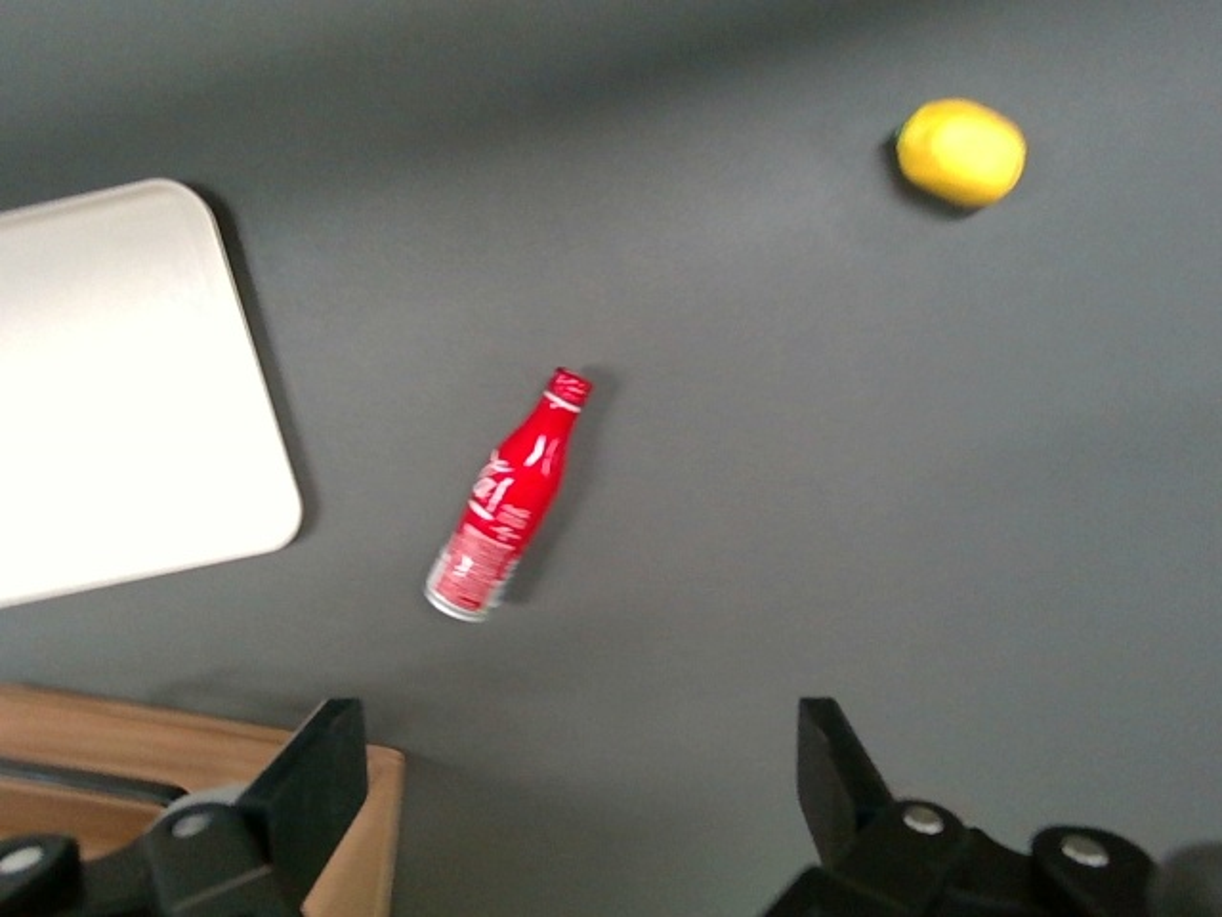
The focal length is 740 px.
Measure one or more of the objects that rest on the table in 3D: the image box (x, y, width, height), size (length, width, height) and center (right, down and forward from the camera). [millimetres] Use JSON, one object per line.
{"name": "yellow lemon", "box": [895, 97, 130, 111], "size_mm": [76, 55, 41], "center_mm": [219, -193, 464]}

